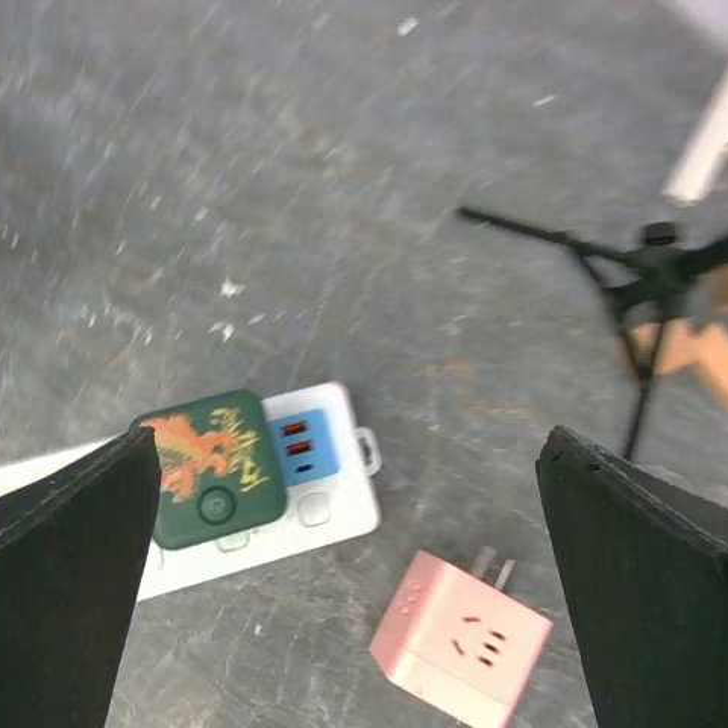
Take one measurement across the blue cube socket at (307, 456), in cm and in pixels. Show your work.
Actual size ≈ 3.3 cm
Endpoints: (296, 415), (314, 479)
Apparent size = √((314 − 296)² + (479 − 415)²) = 66 px
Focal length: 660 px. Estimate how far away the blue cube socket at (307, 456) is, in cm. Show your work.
Distance from the camera = focal length × actual size / apparent size = 660 × 3.3 / 66 = 33.0 cm
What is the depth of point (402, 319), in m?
0.380
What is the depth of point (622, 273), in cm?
39.9
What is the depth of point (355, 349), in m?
0.373
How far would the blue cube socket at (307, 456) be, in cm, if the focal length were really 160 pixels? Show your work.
Distance from the camera = focal length × actual size / apparent size = 160 × 3.3 / 66 = 8.0 cm
